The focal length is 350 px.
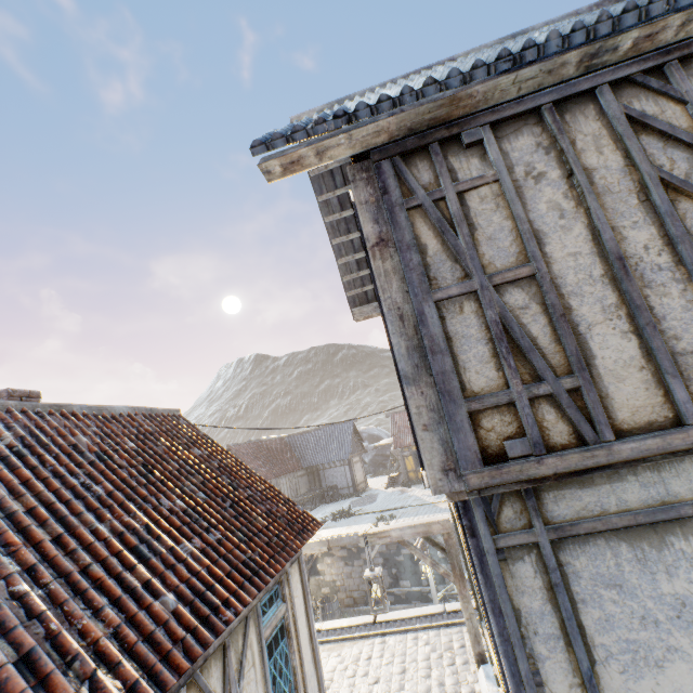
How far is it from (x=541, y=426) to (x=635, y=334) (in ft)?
3.10

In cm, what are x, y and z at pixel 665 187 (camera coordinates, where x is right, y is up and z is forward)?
(245, 122, 266)

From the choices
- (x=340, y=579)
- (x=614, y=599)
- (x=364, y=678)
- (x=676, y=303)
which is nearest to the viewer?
(x=676, y=303)

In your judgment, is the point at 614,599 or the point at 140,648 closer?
the point at 614,599

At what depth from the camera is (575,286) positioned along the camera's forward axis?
2643mm

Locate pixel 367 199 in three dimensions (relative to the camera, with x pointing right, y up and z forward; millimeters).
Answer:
(195, 1356, 3203)

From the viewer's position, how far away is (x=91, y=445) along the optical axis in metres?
5.07

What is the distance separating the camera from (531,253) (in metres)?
2.72

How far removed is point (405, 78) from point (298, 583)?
27.7 ft

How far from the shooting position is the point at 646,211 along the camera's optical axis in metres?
2.65

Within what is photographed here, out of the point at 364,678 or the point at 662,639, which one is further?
the point at 364,678

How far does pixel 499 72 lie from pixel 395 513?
20357mm

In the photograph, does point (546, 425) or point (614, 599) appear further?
point (614, 599)

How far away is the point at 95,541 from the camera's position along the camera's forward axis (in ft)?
11.7

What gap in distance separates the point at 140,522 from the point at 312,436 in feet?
93.4

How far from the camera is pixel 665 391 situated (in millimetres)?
2383

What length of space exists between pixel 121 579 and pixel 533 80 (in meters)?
5.76

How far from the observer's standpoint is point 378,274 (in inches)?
119

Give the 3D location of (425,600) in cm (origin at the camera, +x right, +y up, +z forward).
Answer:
(340, -1101, 1502)

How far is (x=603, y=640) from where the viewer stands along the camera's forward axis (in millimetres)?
2631

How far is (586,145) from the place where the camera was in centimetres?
286

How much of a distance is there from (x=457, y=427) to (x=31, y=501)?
430 centimetres

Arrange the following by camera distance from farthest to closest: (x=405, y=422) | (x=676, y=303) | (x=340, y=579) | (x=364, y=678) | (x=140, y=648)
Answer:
(x=405, y=422) → (x=340, y=579) → (x=364, y=678) → (x=140, y=648) → (x=676, y=303)
